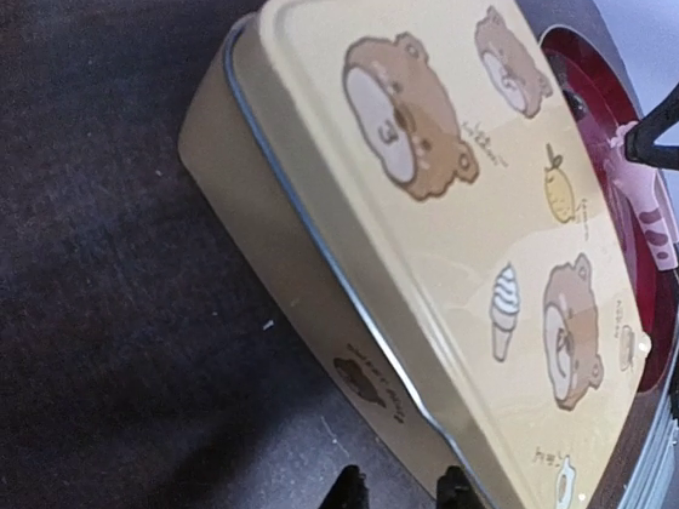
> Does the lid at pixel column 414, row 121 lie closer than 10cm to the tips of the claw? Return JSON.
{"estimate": true}
